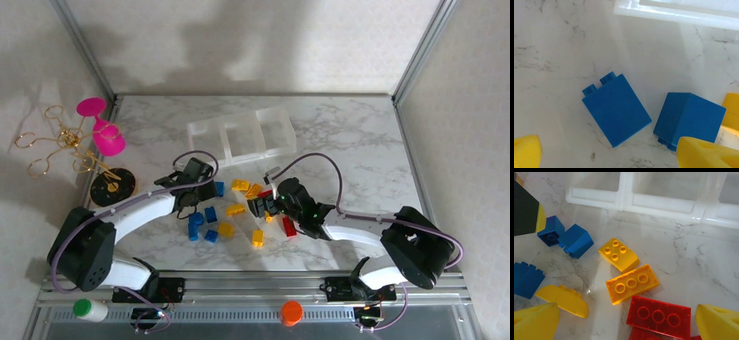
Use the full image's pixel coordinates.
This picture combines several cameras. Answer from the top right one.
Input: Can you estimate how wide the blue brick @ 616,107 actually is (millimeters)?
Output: about 31 millimeters
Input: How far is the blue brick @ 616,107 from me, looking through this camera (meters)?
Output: about 0.112 meters
